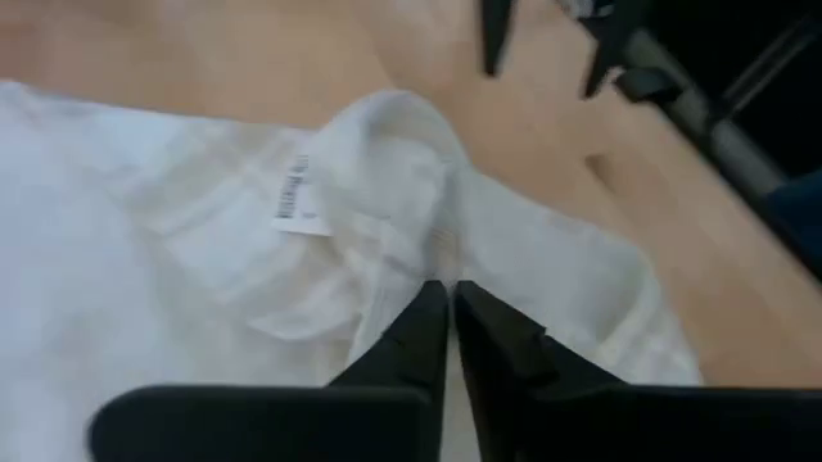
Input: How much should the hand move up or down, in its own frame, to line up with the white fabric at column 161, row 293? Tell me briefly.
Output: Shift 1.0 inches down.
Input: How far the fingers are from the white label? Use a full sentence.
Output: Measured at the fingertips, my distance to the white label is 4.1 inches.
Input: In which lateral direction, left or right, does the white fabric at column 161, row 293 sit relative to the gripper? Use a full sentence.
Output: With respect to the fingers, the white fabric is located on the left.
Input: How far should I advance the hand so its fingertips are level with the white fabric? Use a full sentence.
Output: In the pointing direction, the distance still to close between the jaws and the white fabric is 2.2 inches.
